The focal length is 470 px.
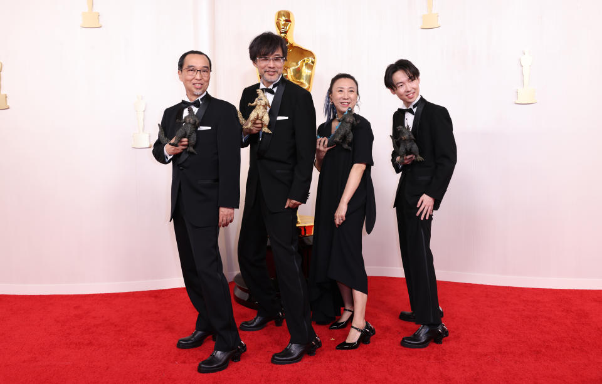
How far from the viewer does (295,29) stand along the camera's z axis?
4.48 meters

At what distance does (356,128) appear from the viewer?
9.08 feet

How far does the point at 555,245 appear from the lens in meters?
3.93

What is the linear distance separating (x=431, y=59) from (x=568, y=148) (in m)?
1.36

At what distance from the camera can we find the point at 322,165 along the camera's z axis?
291 centimetres

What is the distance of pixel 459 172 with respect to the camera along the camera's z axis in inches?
165

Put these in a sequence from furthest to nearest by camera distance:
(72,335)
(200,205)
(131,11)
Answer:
(131,11), (72,335), (200,205)

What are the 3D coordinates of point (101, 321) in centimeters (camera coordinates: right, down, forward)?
(-138, 89, 327)

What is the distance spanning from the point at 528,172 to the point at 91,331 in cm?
356

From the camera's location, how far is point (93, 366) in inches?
99.3

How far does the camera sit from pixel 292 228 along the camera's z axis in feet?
8.36

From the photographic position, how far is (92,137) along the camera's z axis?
3914 mm

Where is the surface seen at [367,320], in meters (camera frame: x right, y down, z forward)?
(0.45, 0.87, 3.21)

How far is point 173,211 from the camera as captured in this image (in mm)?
2566

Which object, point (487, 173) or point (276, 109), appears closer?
point (276, 109)

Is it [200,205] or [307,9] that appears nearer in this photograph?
[200,205]

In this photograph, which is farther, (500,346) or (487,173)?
(487,173)

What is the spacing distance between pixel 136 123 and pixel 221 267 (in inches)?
77.9

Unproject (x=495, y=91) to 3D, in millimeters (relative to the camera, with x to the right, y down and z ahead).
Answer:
(1650, -853, 4016)

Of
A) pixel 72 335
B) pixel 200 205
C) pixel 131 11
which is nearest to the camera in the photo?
pixel 200 205

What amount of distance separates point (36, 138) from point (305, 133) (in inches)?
103

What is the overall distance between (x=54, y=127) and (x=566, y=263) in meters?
4.36

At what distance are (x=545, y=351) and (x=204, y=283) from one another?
1895 mm
